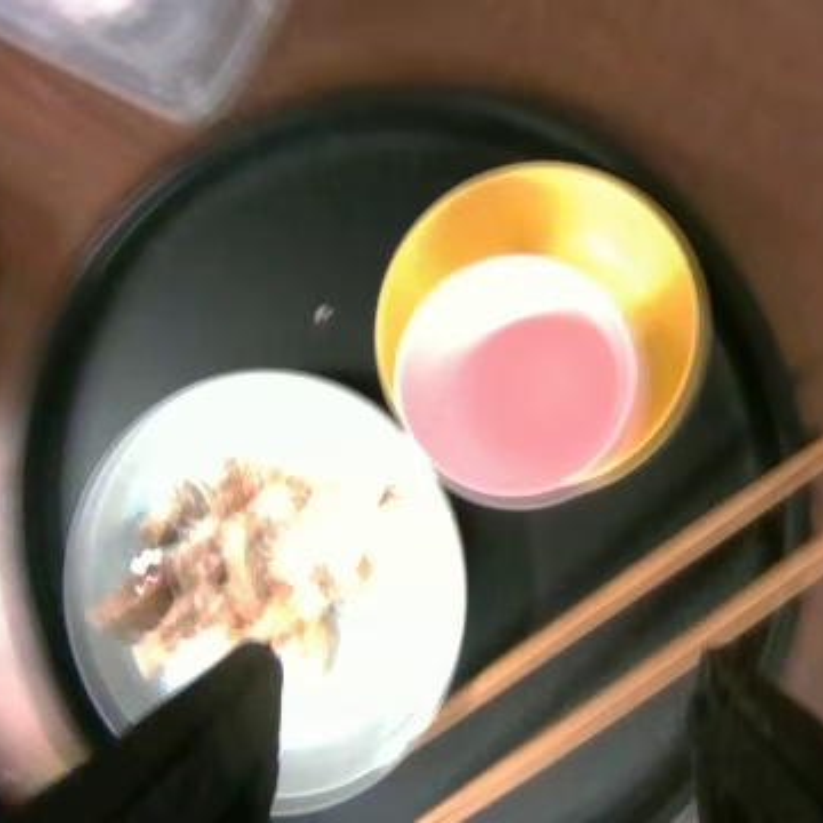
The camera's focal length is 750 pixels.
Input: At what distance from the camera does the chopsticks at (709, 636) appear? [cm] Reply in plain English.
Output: It's 29.6cm away.
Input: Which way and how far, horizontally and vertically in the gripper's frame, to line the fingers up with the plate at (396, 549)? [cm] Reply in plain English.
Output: Go 3.8cm to the left and 12.0cm down.
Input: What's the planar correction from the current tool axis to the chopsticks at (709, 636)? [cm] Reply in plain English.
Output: Go 9.1cm to the right and 13.5cm down.
